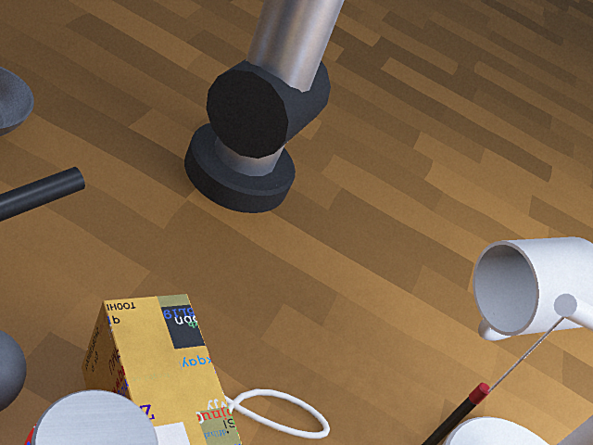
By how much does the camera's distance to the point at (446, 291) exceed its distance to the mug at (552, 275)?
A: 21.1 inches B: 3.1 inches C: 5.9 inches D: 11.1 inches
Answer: D
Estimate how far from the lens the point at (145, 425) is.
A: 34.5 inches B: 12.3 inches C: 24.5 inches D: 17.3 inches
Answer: D
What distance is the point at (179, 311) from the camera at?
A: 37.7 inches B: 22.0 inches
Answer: B
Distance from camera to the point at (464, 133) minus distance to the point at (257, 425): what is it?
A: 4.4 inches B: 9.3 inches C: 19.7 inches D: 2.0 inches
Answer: C
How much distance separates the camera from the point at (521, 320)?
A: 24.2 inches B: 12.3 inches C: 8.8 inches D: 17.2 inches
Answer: A
